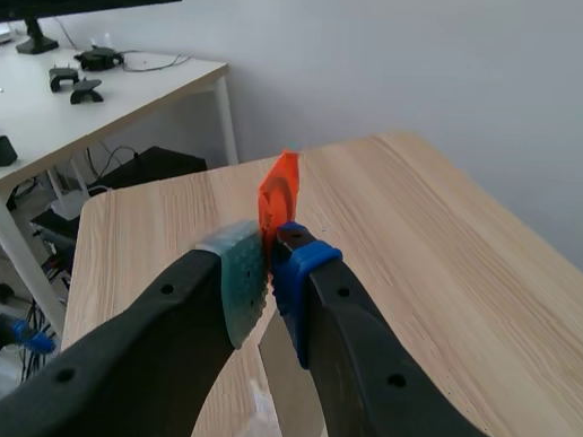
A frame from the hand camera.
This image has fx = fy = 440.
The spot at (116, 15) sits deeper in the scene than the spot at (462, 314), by 0.91 m.
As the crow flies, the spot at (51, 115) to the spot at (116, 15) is 0.51 m.
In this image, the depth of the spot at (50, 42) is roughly 1.55 m.
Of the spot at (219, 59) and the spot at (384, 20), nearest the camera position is the spot at (384, 20).
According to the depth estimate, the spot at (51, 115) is 1.06 m from the camera.
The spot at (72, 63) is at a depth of 1.39 m.
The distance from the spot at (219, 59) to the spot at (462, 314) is 1.05 m.
